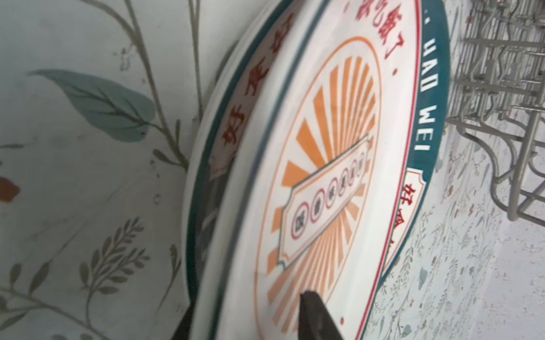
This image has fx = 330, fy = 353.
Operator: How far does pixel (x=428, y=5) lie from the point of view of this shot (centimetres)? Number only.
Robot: 14.6
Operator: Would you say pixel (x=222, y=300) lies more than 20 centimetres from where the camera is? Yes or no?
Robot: No
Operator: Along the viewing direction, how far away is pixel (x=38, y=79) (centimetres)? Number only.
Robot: 7.8
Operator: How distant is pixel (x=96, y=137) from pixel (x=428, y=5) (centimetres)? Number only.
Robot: 14.7
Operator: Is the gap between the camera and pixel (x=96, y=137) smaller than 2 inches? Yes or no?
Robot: No
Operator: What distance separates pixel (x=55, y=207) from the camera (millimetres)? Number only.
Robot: 92
